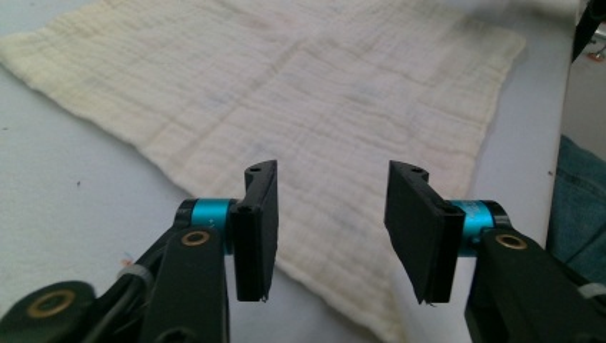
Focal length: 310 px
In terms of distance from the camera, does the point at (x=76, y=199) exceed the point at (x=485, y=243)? Yes.
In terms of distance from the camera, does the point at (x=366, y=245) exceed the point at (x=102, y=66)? No.
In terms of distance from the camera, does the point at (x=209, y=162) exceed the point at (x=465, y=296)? Yes.
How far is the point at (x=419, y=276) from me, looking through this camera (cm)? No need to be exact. 8
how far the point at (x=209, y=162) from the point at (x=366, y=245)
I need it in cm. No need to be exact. 9
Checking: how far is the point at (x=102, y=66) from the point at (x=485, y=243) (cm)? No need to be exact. 23
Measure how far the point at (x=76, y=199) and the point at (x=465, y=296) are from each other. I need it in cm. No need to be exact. 18
